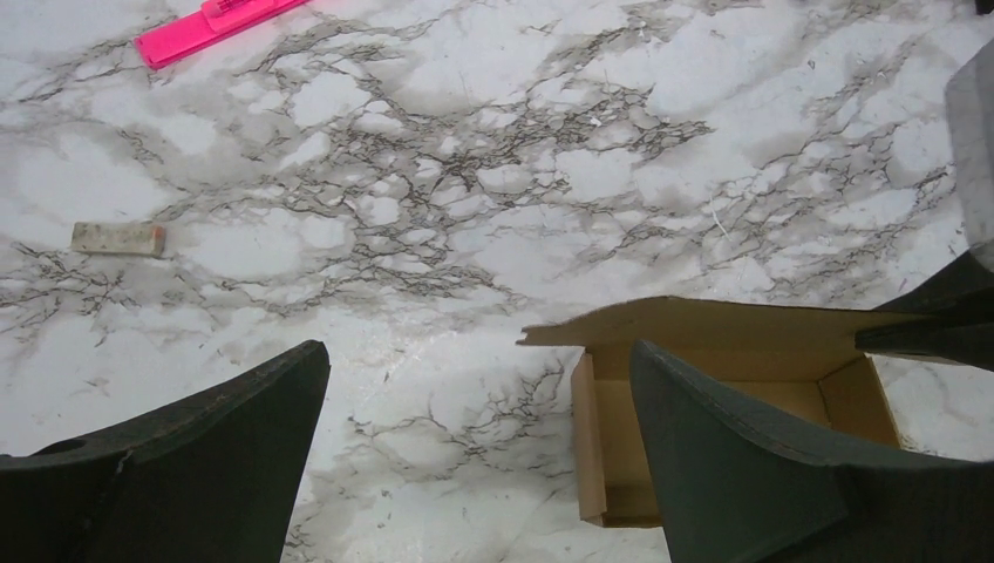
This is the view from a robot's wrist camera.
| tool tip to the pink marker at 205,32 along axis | 30.6 cm |
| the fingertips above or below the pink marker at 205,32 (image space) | below |
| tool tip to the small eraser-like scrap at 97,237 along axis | 16.4 cm |
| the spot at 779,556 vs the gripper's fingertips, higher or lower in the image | lower |
